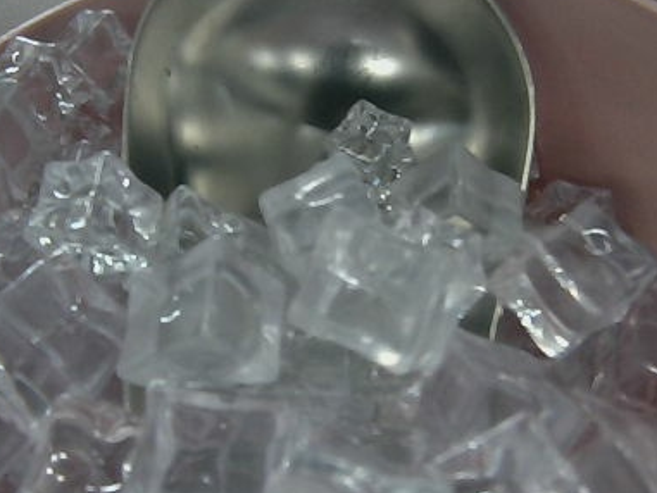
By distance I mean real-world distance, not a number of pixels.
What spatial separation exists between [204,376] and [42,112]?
0.10m

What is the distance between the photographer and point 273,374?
0.15m

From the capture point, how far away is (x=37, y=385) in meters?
0.15

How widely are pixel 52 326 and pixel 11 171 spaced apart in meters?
0.06

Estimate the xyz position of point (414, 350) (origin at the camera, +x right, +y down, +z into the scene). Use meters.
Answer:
(0.016, 0.020, 0.154)

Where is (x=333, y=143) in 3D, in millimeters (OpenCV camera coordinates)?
(1, -26, 205)

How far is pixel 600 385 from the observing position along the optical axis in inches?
6.75

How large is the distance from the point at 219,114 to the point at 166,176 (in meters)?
0.02

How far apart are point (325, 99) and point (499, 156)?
4.8 cm

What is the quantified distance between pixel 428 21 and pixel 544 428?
11.4 cm

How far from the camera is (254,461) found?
13.9cm

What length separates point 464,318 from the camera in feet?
0.55

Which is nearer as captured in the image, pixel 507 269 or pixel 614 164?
pixel 507 269

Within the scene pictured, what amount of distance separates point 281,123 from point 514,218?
67mm

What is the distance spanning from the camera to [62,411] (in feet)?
0.48

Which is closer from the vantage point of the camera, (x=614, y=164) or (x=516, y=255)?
(x=516, y=255)

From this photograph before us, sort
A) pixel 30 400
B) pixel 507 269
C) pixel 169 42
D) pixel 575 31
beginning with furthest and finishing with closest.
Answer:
pixel 575 31 → pixel 169 42 → pixel 507 269 → pixel 30 400

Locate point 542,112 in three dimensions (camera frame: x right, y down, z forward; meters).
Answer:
(0.063, -0.039, 0.238)

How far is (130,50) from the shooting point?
20.2 cm

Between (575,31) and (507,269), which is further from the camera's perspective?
(575,31)

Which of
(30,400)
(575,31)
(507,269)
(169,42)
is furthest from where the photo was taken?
(575,31)

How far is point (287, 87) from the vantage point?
0.21m

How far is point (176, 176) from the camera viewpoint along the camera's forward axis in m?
0.21
